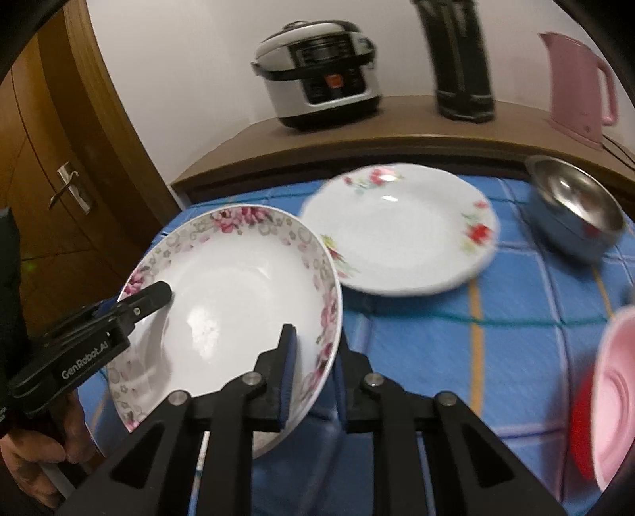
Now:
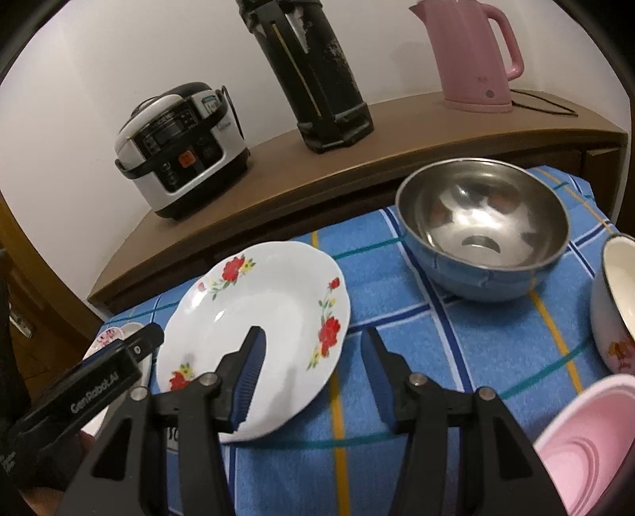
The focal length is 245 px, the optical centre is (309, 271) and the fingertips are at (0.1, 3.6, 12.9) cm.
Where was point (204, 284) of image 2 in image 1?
[351, 180]
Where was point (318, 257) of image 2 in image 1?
[464, 184]
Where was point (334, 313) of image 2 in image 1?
[482, 222]
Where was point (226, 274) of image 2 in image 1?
[374, 177]
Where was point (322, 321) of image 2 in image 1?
[468, 226]
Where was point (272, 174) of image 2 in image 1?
[407, 121]
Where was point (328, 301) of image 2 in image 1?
[474, 214]
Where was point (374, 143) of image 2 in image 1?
[496, 128]
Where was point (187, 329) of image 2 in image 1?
[334, 211]
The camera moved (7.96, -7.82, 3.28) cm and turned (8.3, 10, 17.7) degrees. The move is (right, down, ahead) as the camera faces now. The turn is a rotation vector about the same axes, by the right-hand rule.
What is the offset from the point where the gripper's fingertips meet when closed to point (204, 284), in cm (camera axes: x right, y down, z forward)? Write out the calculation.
In image 1: (351, 180)
Lens distortion: too large to triangulate
Estimated depth ≈ 23.1 cm
Right of the camera ≈ -10.6 cm
Down from the camera ≈ 1.3 cm
From the fingertips = (right, down, depth) - fingertips = (-10.6, 1.3, 23.1) - (0.1, 3.6, 12.9) = (-10.7, -2.3, 10.2) cm
Is that point where the fingertips would close? no
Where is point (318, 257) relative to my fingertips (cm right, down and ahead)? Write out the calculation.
In image 1: (464, 184)
Lens distortion: too large to triangulate
Estimated depth ≈ 19.1 cm
Right of the camera = (x - centre x) × depth / focal length = (318 - 309) × 19.1 / 245 = 0.7 cm
Down from the camera = (y - centre y) × depth / focal length = (257 - 271) × 19.1 / 245 = -1.1 cm
From the fingertips = (right, down, depth) - fingertips = (0.7, -1.1, 19.1) - (0.1, 3.6, 12.9) = (0.6, -4.7, 6.2) cm
Is that point where the fingertips would close? no
